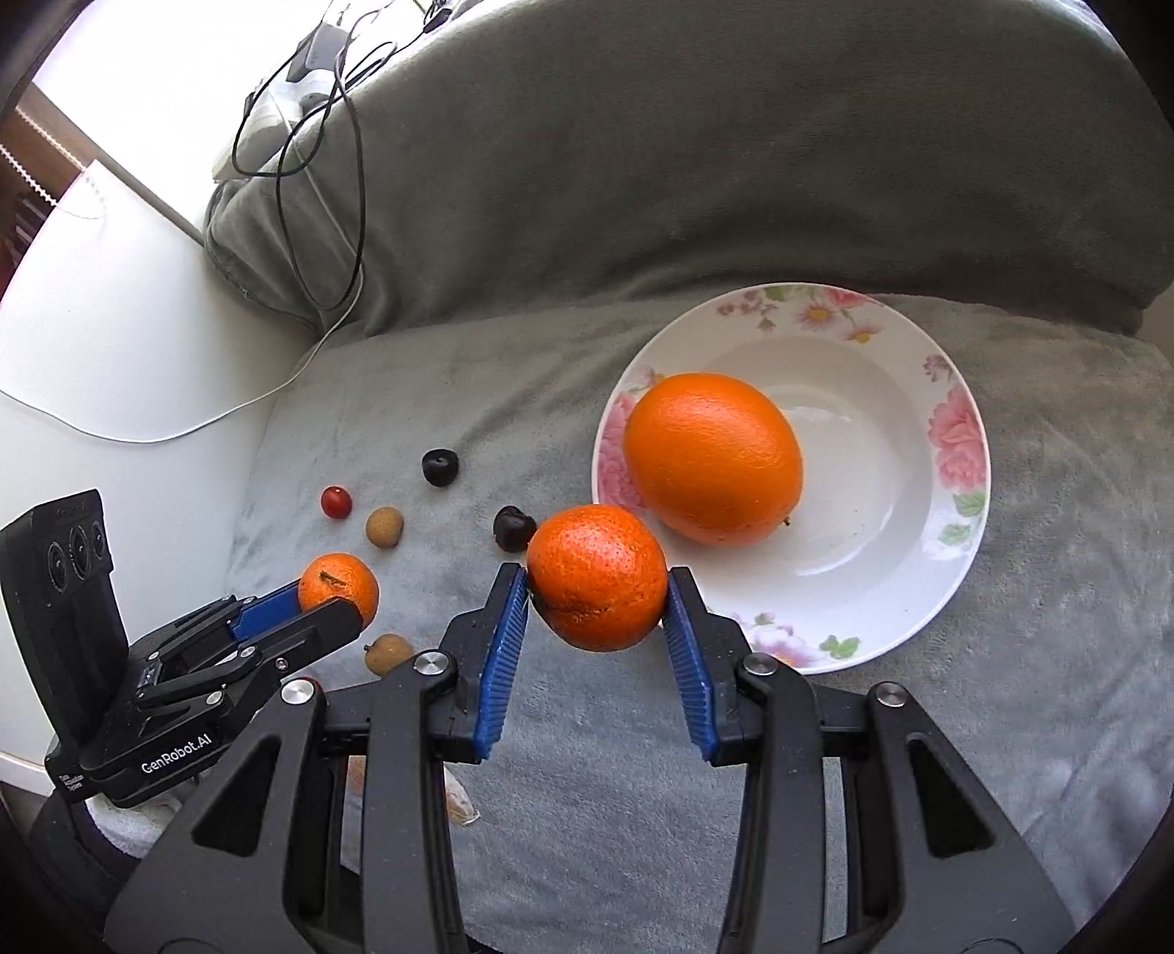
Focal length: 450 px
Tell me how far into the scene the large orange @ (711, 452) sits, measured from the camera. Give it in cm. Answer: 15.7 cm.
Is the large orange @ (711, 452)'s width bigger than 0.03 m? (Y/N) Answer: Y.
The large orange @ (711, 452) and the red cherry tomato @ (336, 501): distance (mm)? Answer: 280 mm.
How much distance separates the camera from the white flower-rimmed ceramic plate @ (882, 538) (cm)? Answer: 16.5 cm.
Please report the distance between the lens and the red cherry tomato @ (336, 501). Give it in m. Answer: 0.306 m.
